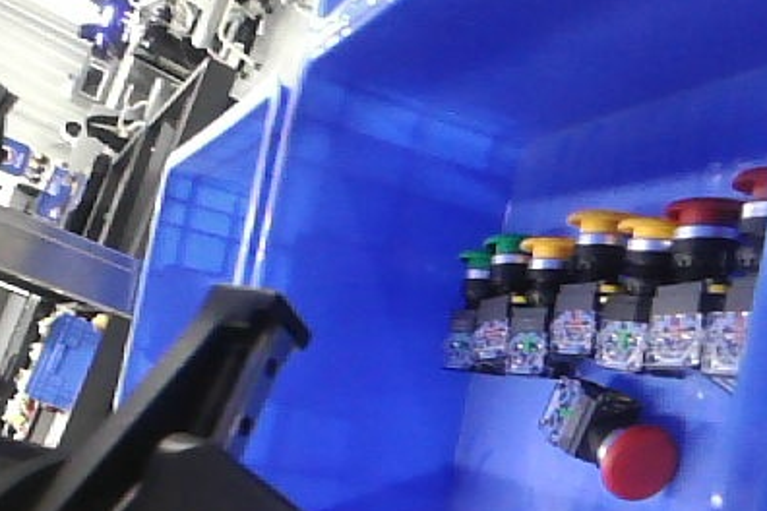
<question>After the wrist spins the camera 360 degrees about its viewing axis, where does the red button @ (642, 453) appear, left or right?</question>
<answer>right</answer>
<question>Where, left or right, would the red button @ (642, 453) be in a top-bottom flipped copy of the picture?</question>
<answer>right</answer>
